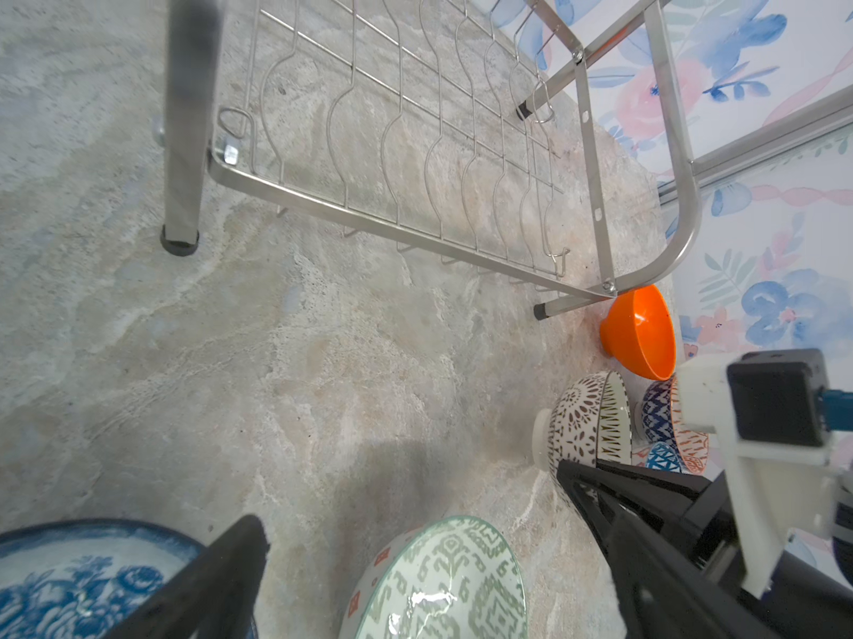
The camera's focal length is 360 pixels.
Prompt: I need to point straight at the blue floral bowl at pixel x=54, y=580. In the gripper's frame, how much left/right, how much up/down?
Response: Left by 6 in and down by 2 in.

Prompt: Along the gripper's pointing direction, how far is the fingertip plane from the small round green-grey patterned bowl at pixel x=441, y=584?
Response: 2 in.

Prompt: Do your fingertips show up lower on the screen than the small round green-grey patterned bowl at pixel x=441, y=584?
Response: No.

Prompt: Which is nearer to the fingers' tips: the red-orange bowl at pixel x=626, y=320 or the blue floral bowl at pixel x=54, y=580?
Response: The blue floral bowl.

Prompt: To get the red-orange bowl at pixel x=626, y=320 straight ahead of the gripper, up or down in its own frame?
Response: Down.

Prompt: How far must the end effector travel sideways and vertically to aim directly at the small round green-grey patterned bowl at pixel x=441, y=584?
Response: Right by 0 in and down by 5 in.

